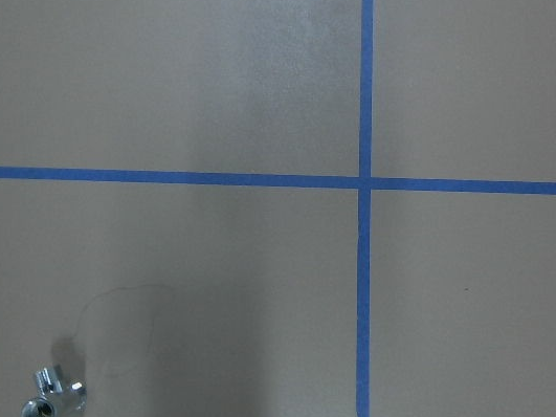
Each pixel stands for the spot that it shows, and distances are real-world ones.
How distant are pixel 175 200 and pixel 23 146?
142mm

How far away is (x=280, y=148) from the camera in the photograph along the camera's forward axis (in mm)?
408

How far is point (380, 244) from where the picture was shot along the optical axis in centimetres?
39.5

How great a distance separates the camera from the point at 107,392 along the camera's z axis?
38.4cm

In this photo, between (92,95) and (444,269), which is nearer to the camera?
(444,269)

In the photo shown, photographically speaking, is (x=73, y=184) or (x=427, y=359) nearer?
(x=427, y=359)

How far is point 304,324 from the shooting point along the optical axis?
38.8 cm

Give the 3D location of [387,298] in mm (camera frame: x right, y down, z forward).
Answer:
(88, 72, 389)

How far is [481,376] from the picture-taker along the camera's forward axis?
380 millimetres

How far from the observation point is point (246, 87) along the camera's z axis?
0.416m

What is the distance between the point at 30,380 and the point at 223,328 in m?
0.160

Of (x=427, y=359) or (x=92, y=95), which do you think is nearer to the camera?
(x=427, y=359)

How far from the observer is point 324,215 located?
399 mm

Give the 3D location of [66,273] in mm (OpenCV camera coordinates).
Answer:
(-175, 54, 397)

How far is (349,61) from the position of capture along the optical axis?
1.369 feet

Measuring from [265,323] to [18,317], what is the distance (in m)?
0.202

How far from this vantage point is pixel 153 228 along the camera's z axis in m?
0.401

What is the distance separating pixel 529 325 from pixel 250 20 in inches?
13.50

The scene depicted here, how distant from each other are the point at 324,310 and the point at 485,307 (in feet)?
0.419

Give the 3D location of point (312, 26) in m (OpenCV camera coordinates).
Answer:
(0.030, -0.160, 0.422)

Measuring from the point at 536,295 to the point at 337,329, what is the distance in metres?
0.160
